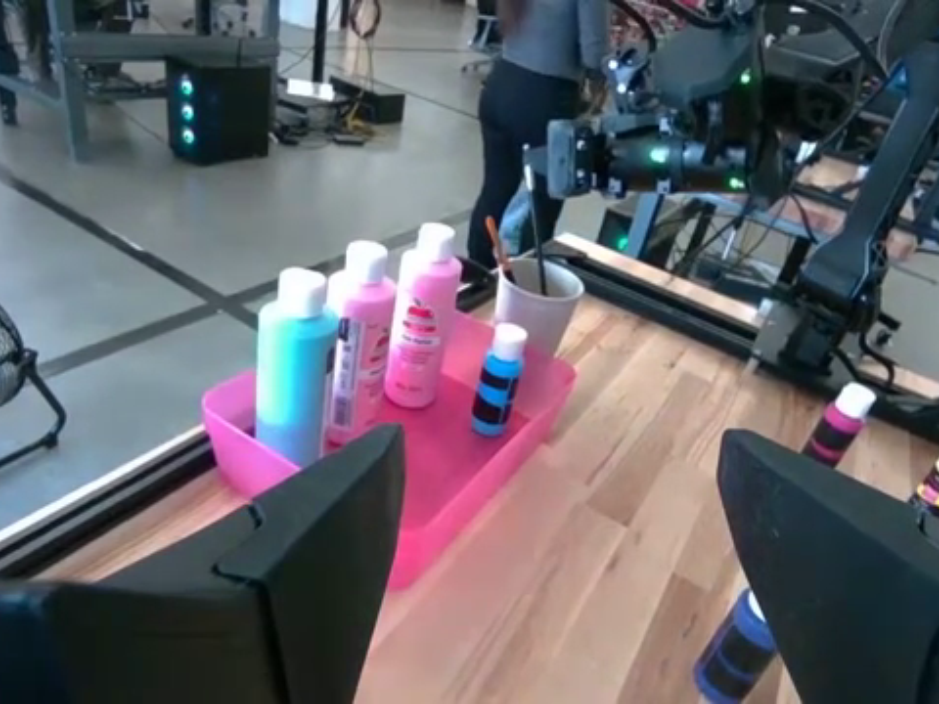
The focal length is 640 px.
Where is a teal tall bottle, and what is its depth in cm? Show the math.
Position in the image: (296, 319)
Opposite edges: (256, 365), (330, 369)
Size in pixels = √((330 − 256)² + (369 − 365)²) = 74 px
Real size ≈ 4.6 cm
Distance = focal length × real size / size in pixels = 640 × 4.6 / 74 = 39.8 cm
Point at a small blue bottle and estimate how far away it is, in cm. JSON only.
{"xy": [505, 360], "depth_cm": 51.9}
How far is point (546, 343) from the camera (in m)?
0.60
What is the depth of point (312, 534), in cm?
6.9
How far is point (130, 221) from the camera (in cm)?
260.9
